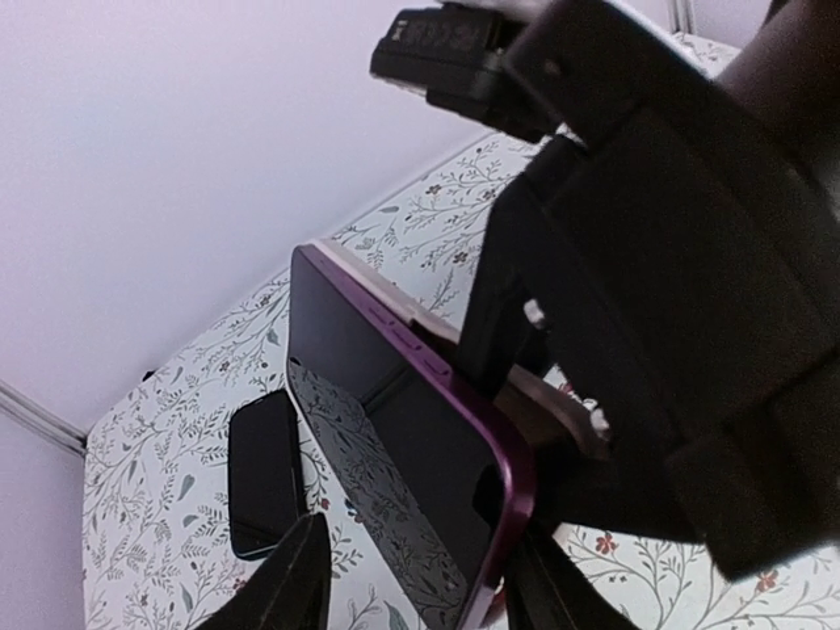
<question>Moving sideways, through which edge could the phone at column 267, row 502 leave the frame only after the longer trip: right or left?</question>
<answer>right</answer>
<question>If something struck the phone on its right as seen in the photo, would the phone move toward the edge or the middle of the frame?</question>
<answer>the edge</answer>
